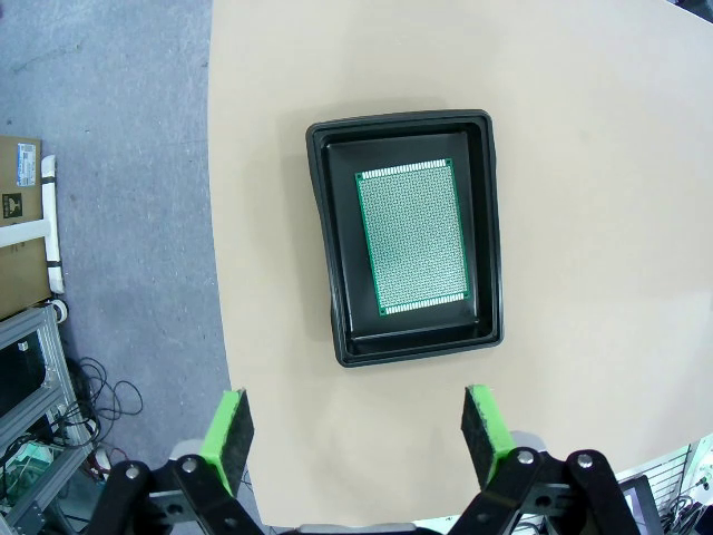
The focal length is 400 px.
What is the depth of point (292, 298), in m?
0.334
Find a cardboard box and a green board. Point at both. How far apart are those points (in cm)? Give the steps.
Cardboard box: pixel (23, 261), depth ≈ 102.6 cm
Green board: pixel (407, 201), depth ≈ 31.9 cm
Offset across the image ≈ 117.0 cm
Depth offset = 102.6 − 31.9 = 70.7 cm
Straight-line distance = √(offset across the image² + depth offset²) = √(117.0² + 70.7²) = 136.7 cm
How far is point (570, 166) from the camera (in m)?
0.321
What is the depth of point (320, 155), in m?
0.280
